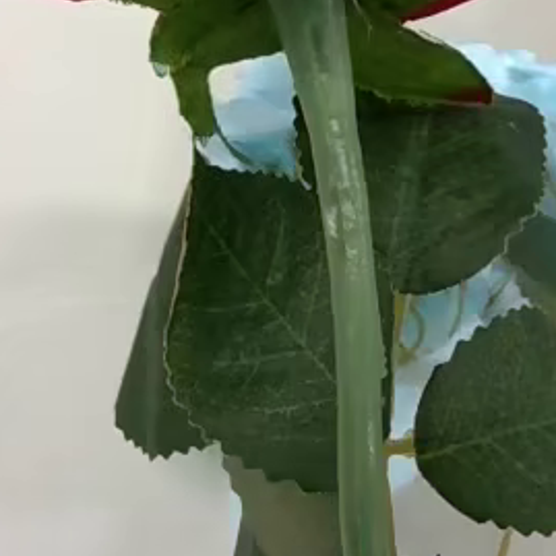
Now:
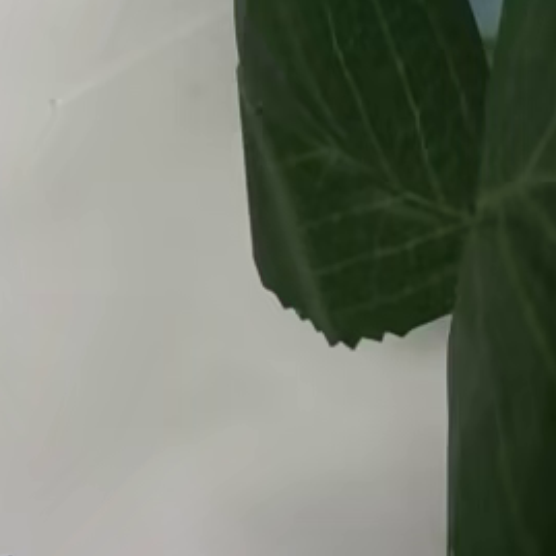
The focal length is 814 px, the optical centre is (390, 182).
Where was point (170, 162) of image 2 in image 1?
out of view
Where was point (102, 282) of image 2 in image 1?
out of view
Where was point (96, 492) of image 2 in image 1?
out of view
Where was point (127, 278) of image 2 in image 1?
out of view
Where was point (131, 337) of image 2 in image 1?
out of view
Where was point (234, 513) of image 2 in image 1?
out of view
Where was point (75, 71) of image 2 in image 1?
out of view
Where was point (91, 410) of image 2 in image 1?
out of view
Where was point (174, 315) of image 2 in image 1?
out of view
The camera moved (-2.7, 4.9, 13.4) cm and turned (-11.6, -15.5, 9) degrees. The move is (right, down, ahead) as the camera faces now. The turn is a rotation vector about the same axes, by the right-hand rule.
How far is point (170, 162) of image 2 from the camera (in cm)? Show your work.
Same point in image 1: out of view, so can't triangulate
Estimated depth ≈ 18.8 cm
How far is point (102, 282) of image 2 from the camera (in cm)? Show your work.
Same point in image 1: out of view, so can't triangulate
Estimated depth ≈ 19.2 cm
